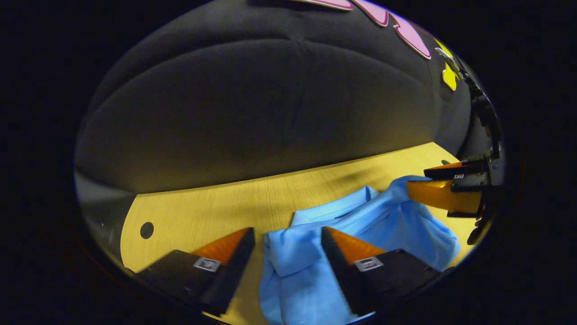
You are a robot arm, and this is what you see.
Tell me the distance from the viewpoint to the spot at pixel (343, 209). Roughly 21.1 cm.
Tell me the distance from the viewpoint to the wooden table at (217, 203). Roughly 22.1 cm.
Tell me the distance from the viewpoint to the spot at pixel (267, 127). Roughly 16.9 cm.
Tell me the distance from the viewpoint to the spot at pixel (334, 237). Roughly 11.2 cm.
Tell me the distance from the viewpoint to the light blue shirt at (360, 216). Roughly 17.9 cm.
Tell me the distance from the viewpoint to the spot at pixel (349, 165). Roughly 29.3 cm.
